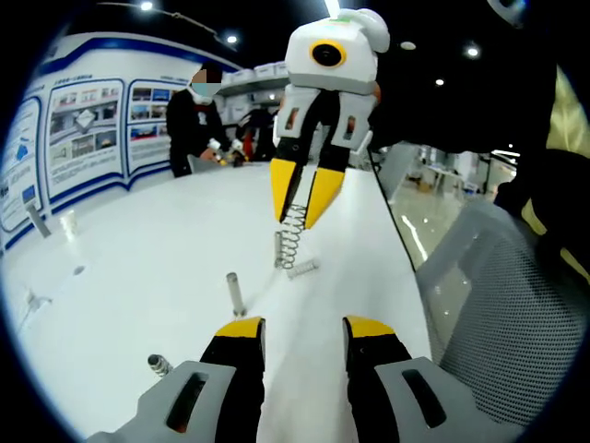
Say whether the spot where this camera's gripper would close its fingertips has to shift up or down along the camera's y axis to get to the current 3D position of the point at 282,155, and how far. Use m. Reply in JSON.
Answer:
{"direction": "up", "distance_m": 0.114}

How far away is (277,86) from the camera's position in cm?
213.9

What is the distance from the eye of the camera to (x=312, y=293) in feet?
0.81

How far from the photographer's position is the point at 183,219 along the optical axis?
1.500 ft

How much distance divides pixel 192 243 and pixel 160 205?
36.7cm

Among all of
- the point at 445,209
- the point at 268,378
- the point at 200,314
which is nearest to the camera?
the point at 268,378

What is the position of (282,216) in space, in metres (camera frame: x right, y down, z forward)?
(-0.013, -0.008, 0.149)

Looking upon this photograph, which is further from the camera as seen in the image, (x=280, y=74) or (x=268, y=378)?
(x=280, y=74)

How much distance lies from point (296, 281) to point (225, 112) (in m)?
2.87

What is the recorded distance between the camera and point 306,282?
0.27m

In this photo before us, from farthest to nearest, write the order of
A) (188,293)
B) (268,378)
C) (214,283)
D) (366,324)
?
(214,283) > (188,293) > (268,378) > (366,324)

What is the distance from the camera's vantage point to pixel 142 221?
429mm

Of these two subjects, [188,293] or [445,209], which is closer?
[188,293]

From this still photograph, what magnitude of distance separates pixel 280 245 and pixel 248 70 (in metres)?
2.69

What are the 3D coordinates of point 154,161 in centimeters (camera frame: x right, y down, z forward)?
(-170.2, -75.5, 173.3)

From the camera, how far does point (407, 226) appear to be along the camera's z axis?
235.4 centimetres

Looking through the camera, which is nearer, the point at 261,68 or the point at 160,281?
the point at 160,281

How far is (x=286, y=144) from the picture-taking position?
5.79 inches

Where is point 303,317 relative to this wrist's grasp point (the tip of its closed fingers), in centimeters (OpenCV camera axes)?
(0.1, 4.7, 9.4)

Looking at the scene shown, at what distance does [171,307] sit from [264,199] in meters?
0.47

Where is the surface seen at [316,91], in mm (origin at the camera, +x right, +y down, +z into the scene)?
(16, -123, 148)

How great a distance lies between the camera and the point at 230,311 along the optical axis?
0.21m

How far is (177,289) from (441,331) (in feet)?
1.22

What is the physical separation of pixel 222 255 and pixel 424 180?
5602 millimetres

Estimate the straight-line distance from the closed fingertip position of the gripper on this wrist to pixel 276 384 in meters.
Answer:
0.09

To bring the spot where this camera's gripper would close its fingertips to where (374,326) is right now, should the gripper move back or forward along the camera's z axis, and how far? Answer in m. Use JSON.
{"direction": "back", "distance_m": 0.031}

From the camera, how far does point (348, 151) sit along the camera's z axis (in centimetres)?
14.0
